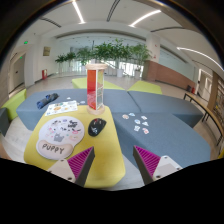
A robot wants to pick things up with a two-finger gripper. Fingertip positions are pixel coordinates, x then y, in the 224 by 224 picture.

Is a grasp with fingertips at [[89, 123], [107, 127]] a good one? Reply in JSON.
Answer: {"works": true}

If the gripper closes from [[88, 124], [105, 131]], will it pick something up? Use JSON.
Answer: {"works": true}

